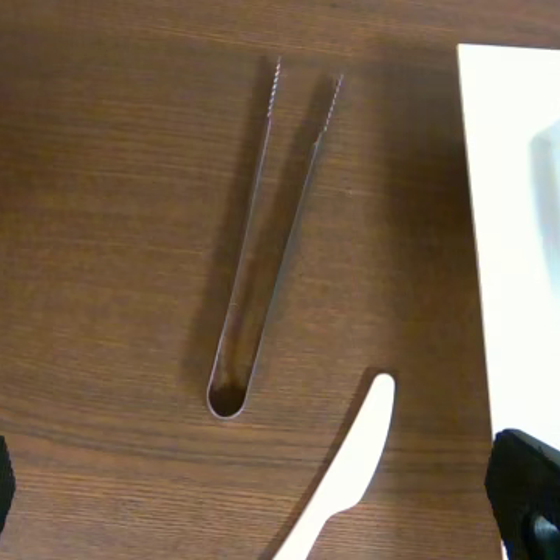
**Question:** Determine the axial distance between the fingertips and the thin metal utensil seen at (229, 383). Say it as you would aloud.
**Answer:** one hundred sixty millimetres

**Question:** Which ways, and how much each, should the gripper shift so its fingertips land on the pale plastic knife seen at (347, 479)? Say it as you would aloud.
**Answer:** right fifty-one millimetres, down one hundred forty-four millimetres, forward one hundred twenty-seven millimetres

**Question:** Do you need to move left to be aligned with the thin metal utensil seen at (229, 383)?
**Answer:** yes

